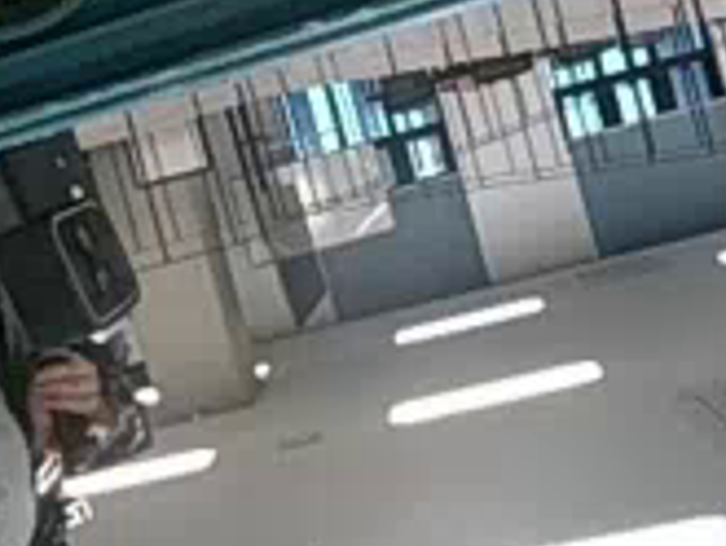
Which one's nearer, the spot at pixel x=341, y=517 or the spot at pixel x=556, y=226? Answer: the spot at pixel x=341, y=517
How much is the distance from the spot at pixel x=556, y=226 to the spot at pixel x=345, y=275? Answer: 1.81 meters
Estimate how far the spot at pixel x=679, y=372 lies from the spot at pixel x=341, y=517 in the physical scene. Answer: 1.91 meters
